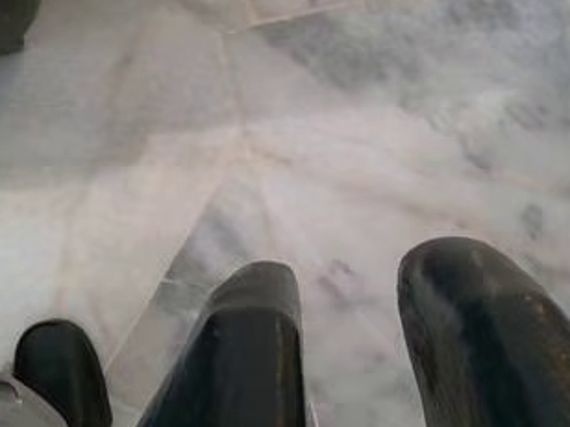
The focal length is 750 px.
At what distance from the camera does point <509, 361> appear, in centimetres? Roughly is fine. roughly 7 cm
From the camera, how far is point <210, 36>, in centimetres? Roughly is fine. roughly 65 cm
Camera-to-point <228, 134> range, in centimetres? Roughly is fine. roughly 66 cm
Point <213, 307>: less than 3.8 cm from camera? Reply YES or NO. NO
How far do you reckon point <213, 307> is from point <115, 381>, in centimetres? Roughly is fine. roughly 59 cm
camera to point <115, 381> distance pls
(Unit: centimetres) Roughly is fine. roughly 64 cm
